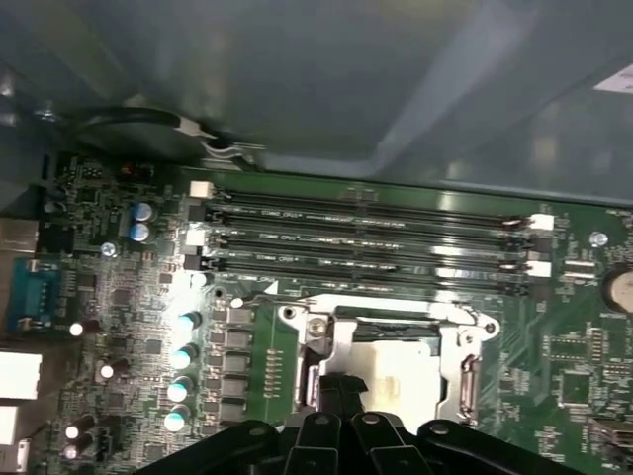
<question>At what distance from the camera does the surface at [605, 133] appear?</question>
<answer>Roughly 10.8 cm.</answer>
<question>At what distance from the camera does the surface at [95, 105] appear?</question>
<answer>Roughly 11.8 cm.</answer>
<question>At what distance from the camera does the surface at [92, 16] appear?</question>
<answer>Roughly 8.0 cm.</answer>
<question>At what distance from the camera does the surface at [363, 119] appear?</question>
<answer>Roughly 12.3 cm.</answer>
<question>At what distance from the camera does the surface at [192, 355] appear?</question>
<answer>Roughly 17.1 cm.</answer>
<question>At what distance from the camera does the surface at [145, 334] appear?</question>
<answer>Roughly 17.4 cm.</answer>
